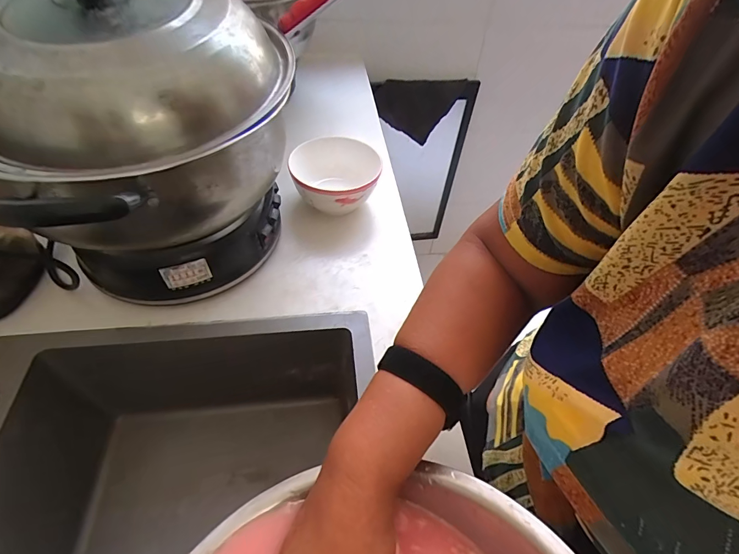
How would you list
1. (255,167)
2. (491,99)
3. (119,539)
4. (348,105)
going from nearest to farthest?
(255,167), (119,539), (348,105), (491,99)

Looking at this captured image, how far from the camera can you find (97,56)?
11.40 inches

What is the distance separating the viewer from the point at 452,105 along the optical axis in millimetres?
954

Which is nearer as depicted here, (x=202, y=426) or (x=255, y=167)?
(x=255, y=167)

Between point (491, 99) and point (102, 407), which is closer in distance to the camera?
point (102, 407)

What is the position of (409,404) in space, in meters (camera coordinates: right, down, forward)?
(0.027, 0.086, 0.257)

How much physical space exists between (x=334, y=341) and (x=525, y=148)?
105.8 centimetres

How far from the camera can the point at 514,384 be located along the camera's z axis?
39.8 cm

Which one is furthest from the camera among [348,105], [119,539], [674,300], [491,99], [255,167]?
[491,99]

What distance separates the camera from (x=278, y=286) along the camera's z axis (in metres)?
0.490

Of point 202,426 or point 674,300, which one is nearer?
point 674,300

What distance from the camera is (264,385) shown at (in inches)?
21.48

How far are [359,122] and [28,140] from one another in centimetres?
70.8

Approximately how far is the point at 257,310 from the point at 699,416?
411 mm

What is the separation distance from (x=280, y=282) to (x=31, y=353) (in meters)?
0.275

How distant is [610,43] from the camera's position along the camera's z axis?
0.669ft

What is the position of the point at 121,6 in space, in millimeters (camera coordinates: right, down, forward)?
(-203, -221, 312)

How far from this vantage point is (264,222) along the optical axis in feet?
1.558

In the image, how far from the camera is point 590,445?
0.688ft

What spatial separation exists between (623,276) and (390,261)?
1.149ft

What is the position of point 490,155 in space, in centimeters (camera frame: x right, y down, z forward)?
(37.8, -37.8, 118.7)

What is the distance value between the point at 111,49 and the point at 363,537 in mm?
389

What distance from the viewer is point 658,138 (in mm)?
176
